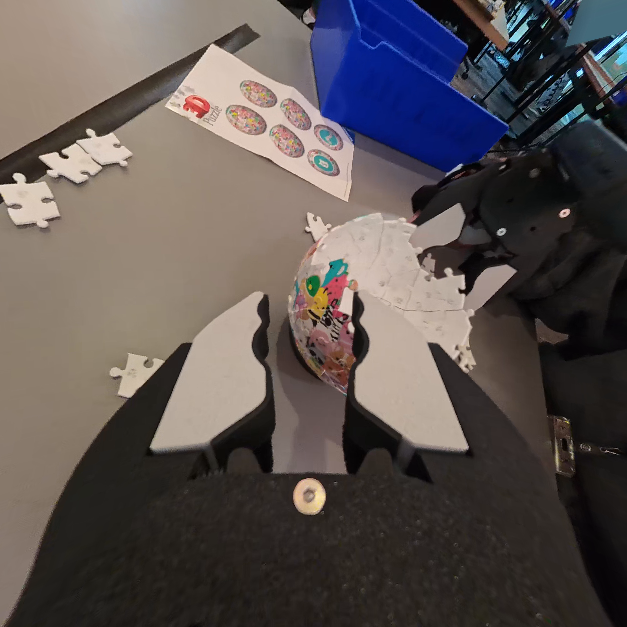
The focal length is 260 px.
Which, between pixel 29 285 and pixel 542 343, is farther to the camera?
pixel 542 343

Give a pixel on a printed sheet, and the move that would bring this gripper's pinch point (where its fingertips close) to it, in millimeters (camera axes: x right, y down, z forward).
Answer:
(264, 119), offset (-57, -222, 171)

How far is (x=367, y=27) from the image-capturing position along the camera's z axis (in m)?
0.432

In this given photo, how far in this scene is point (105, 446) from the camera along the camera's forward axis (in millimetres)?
61

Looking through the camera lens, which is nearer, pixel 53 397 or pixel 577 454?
pixel 53 397

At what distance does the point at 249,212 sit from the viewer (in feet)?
0.842

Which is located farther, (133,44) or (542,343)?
(542,343)

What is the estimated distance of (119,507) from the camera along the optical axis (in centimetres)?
5.1

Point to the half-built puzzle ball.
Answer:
[356,288]

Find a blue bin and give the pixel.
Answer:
[390, 84]

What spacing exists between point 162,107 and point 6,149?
0.131 m

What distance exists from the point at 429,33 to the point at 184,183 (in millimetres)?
520

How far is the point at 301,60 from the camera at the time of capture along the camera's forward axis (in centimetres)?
40.2

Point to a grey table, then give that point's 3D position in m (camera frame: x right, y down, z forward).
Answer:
[169,254], at (-0.113, -0.047, 0.208)

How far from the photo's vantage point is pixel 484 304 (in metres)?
0.245

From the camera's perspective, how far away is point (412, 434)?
63 millimetres

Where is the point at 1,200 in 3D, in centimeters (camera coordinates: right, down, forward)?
(-20.3, -7.3, 17.2)

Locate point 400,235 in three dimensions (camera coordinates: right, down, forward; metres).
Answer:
(0.064, -0.057, 0.192)

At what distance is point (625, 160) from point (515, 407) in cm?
29.2

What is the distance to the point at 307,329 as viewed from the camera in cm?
16.5

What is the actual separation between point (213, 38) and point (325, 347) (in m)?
0.422
